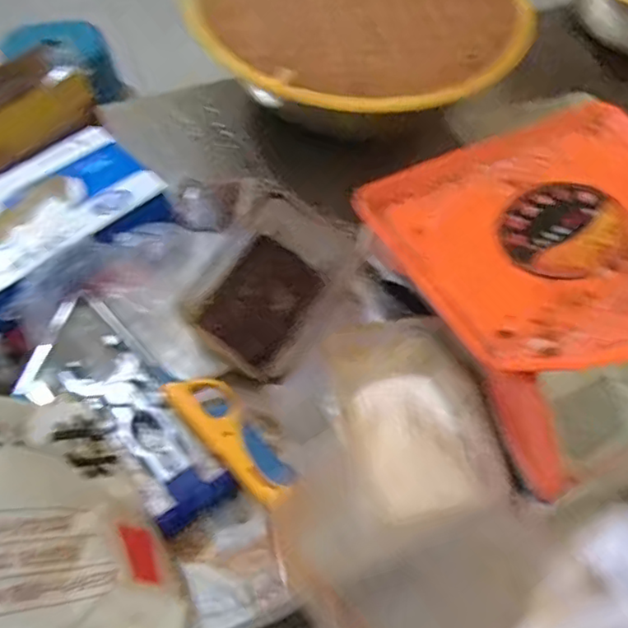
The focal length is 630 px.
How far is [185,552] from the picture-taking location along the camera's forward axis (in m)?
0.486

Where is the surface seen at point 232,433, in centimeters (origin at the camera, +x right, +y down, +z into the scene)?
(-6.6, 9.7, 51.3)

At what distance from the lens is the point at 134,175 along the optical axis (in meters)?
0.608

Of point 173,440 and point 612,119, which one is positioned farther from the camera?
point 612,119

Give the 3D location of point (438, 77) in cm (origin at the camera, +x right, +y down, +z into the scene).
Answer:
(12.7, -24.1, 64.0)

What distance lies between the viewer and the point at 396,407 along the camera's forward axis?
52.2 cm

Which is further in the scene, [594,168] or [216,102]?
[216,102]

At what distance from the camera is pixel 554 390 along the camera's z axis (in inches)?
19.48

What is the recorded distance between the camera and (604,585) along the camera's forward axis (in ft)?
1.008

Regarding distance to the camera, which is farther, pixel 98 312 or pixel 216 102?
pixel 216 102

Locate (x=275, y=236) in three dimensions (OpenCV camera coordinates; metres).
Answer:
(-0.038, -0.077, 0.622)

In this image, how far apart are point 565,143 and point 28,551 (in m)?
0.556

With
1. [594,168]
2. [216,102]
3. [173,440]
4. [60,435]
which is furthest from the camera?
[216,102]

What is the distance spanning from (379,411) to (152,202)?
29.0 cm

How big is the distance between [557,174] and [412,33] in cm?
23.4

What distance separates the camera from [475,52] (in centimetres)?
65.9

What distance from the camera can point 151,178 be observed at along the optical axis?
60.5cm

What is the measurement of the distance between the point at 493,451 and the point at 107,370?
1.098 feet

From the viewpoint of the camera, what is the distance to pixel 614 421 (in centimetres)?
50.9

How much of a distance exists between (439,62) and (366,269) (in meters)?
0.234

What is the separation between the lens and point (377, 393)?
52.7cm

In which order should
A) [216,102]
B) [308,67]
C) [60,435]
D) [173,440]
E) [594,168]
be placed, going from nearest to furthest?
[60,435], [173,440], [594,168], [308,67], [216,102]

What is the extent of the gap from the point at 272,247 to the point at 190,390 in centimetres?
16.6
